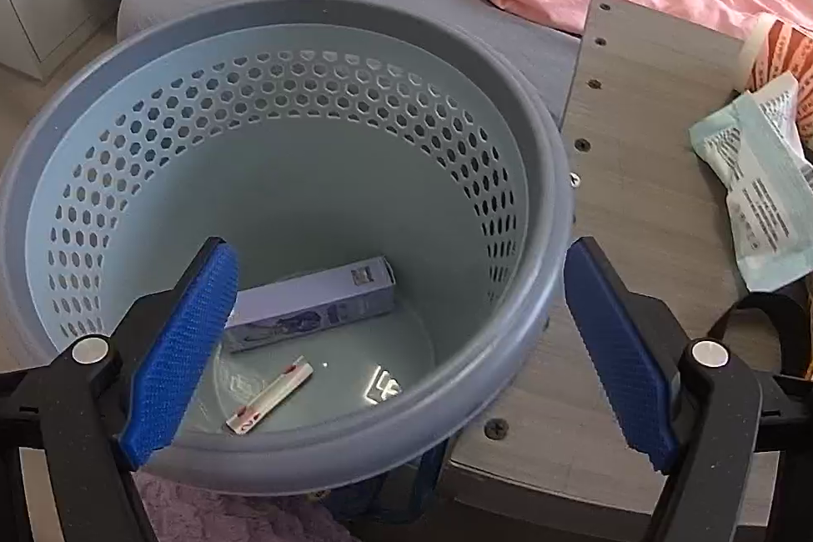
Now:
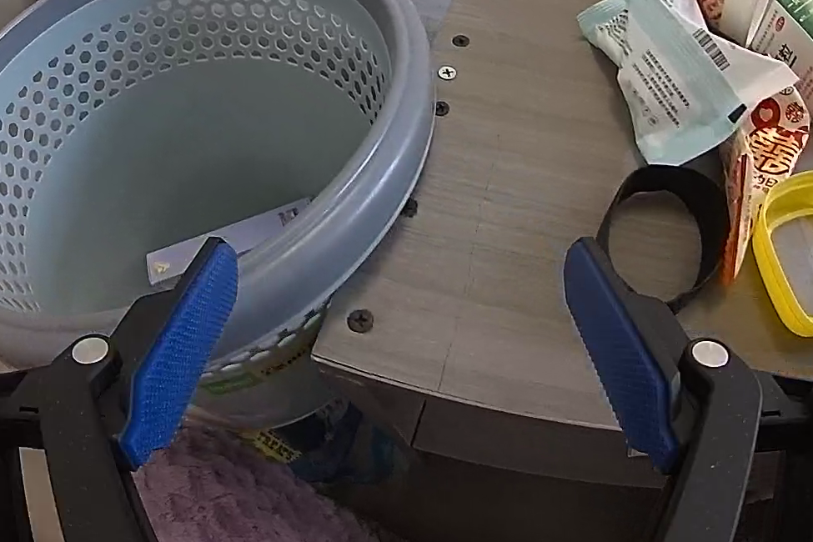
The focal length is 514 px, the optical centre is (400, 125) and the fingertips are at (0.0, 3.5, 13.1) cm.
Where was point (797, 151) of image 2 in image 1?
out of view
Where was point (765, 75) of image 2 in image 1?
out of view
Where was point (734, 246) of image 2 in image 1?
[812, 364]
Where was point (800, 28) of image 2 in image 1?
out of view
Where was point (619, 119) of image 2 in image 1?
[721, 237]
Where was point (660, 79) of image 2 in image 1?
[767, 208]
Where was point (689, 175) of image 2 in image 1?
[781, 300]
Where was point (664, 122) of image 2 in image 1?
[764, 247]
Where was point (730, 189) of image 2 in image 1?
out of view
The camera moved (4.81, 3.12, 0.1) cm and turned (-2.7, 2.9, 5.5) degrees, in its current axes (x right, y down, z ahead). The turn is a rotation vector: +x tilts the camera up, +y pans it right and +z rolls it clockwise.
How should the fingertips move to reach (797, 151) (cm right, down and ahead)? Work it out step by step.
Same point in image 1: out of view, so can't triangulate
Depth by eye ≈ 18.0 cm
Right of the camera ≈ 17.8 cm
Down from the camera ≈ 1.1 cm
From the fingertips = (right, down, depth) - fingertips = (17.8, 1.1, 18.0) - (0.0, 3.5, 13.1) = (17.8, -2.4, 4.9) cm
Would closing now pinch that exact spot? no
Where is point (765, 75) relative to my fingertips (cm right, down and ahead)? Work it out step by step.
Same point in image 1: out of view, so can't triangulate
Depth by eye ≈ 16.8 cm
Right of the camera ≈ 14.7 cm
Down from the camera ≈ -2.0 cm
From the fingertips = (right, down, depth) - fingertips = (14.7, -2.0, 16.8) - (0.0, 3.5, 13.1) = (14.7, -5.5, 3.7) cm
Would closing now pinch that exact spot? no
